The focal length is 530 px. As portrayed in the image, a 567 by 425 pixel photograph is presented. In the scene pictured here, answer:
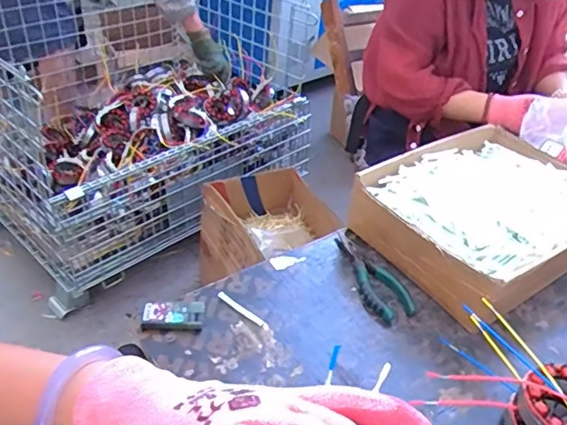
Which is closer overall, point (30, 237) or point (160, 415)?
point (160, 415)

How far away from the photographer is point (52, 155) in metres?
1.491

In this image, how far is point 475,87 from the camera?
1.068 meters

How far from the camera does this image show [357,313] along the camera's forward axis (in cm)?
63.9

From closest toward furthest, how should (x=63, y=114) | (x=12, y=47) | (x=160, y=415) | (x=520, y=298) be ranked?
(x=160, y=415), (x=520, y=298), (x=12, y=47), (x=63, y=114)

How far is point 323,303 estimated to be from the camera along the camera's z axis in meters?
0.650

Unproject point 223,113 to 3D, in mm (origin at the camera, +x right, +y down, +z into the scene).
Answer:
(-164, -272, 1454)

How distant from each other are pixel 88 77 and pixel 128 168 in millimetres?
622

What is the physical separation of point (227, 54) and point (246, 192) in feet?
1.704

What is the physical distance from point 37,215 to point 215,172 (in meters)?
0.442

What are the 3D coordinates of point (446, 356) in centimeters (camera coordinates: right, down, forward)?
(18.5, 16.3, 60.2)

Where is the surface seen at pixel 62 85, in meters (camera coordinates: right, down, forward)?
(-0.687, -0.394, 1.645)

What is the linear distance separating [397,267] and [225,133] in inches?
30.66

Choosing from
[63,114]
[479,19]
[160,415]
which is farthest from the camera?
[63,114]

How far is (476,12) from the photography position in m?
1.020

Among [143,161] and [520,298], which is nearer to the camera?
[520,298]

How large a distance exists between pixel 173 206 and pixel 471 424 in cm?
95.7

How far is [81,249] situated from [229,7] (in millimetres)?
852

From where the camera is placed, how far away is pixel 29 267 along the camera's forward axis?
4.613ft

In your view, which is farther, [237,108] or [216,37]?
[216,37]

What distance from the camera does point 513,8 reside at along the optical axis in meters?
1.059

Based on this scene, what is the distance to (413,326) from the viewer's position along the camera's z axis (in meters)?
0.634

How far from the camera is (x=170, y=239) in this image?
1374mm
